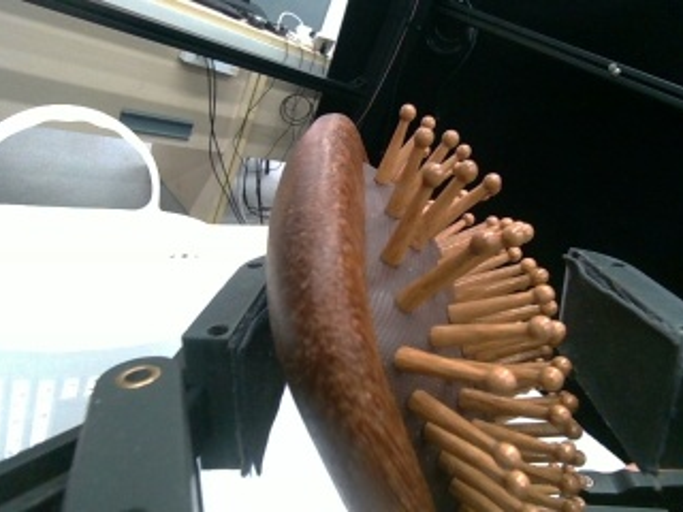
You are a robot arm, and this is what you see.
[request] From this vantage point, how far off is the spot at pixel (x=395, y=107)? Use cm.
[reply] 145.0 cm
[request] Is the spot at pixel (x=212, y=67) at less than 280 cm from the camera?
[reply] Yes
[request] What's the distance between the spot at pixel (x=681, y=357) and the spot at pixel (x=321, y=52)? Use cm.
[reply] 176.8 cm
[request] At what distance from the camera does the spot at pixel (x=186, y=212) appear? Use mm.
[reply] 1874 mm
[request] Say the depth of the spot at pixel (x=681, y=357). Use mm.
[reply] 68 mm
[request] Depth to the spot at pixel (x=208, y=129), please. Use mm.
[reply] 1547 mm
